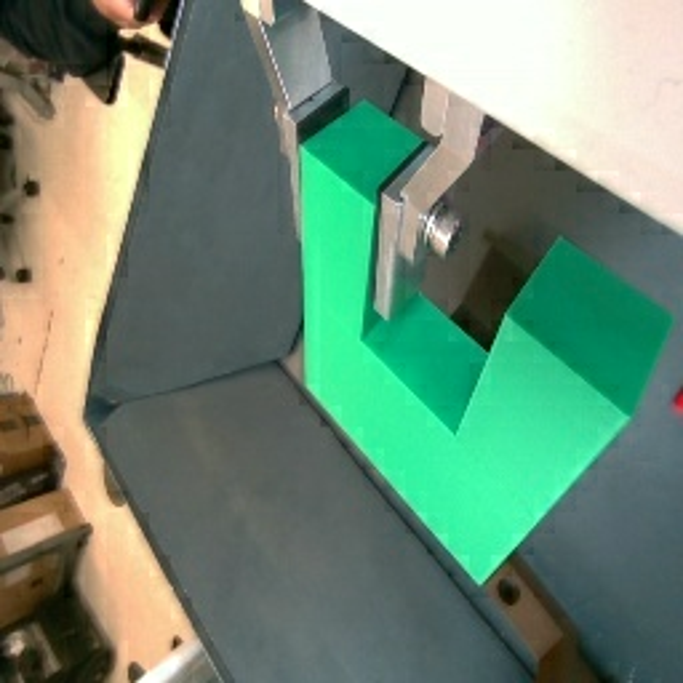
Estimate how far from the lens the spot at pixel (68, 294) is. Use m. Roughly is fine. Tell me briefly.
The spot at pixel (68, 294) sits about 2.2m away.
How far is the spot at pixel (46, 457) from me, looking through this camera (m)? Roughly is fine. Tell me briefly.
Approximately 2.3m.
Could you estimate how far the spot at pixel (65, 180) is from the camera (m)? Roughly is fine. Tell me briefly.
It's roughly 2.1m from the lens.
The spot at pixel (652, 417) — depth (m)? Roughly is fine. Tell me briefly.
0.3m.
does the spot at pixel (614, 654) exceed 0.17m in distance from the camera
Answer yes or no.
yes
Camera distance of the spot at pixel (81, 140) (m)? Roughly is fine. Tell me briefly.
Roughly 2.0m from the viewpoint.
